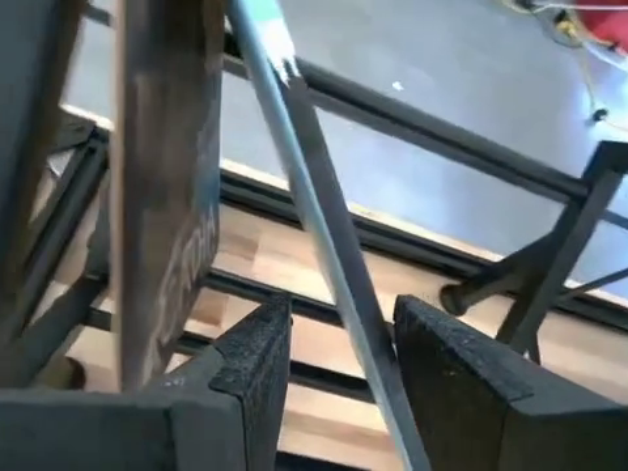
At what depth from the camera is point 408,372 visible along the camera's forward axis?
0.093 meters

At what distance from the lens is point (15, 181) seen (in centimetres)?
8.9

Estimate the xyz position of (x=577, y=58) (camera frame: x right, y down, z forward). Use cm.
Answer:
(168.1, -113.3, 278.3)

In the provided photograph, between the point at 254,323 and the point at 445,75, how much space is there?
2.314 m

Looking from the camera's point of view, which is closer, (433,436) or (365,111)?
(433,436)

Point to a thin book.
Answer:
(321,236)

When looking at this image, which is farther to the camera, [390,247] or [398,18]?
[398,18]

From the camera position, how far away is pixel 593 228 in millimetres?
288

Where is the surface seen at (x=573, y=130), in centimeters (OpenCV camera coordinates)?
(141.3, -57.4, 237.3)

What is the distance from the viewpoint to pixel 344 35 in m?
1.981

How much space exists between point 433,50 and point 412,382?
2.407 m

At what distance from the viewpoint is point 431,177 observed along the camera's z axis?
1.780 meters

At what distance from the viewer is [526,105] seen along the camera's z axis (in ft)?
7.572

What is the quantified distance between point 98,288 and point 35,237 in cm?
7.5

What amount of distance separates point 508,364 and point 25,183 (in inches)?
4.09

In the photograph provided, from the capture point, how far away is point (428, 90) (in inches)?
80.25

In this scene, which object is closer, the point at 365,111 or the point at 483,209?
the point at 365,111

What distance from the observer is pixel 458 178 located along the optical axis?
1845mm
